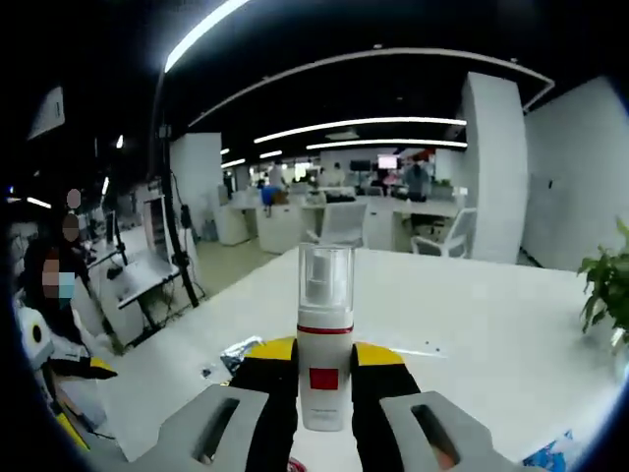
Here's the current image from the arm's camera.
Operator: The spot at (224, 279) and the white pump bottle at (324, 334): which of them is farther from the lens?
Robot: the spot at (224, 279)
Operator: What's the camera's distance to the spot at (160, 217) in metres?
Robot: roughly 0.51m
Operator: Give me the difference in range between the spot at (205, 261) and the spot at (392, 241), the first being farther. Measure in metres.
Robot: roughly 0.59m
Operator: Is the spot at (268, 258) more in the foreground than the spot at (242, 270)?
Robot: no
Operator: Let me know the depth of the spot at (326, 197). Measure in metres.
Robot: roughly 2.67m
